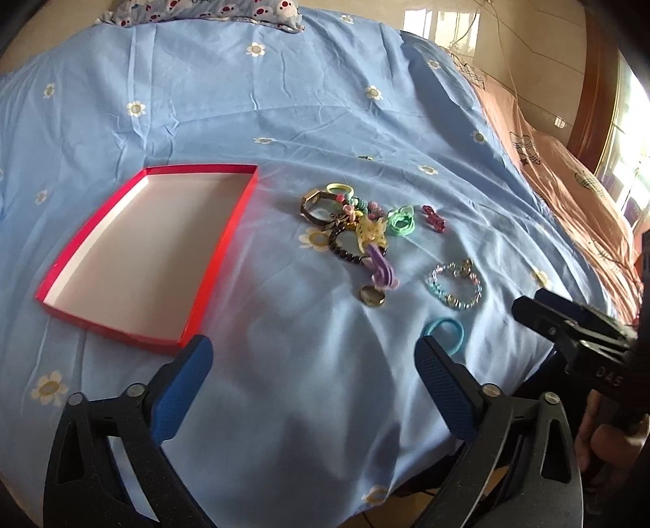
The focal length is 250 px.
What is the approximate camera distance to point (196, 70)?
406 mm

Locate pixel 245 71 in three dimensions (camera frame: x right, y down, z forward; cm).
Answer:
(-16.4, -47.1, 45.2)

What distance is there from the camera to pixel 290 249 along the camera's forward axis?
255mm

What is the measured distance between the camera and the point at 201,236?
26.2 cm

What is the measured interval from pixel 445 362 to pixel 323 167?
36.0cm

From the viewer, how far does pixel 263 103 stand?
0.485m

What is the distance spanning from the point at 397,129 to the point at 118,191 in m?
0.620

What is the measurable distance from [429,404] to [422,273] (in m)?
0.131

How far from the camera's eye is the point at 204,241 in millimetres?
256

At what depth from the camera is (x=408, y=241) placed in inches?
10.84

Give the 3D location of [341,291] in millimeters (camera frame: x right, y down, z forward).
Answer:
(23, 20, 212)

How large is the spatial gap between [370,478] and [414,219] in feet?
0.967

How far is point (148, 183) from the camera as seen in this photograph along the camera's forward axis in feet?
1.129

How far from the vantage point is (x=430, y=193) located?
1.176 ft

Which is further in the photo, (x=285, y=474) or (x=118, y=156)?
(x=118, y=156)

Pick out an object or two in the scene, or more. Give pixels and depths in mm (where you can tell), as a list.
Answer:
- pink blanket [569, 171]
- empty red box [134, 260]: 227 mm

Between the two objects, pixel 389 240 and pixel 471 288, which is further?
pixel 389 240

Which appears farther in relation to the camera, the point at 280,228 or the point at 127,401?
the point at 280,228
